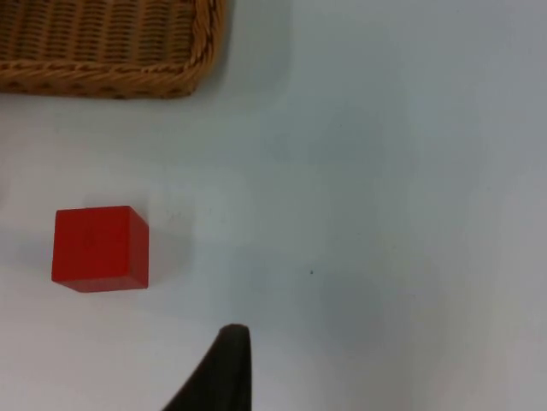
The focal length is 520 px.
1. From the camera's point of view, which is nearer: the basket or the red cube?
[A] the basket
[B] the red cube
B
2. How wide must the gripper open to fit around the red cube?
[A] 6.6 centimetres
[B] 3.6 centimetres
A
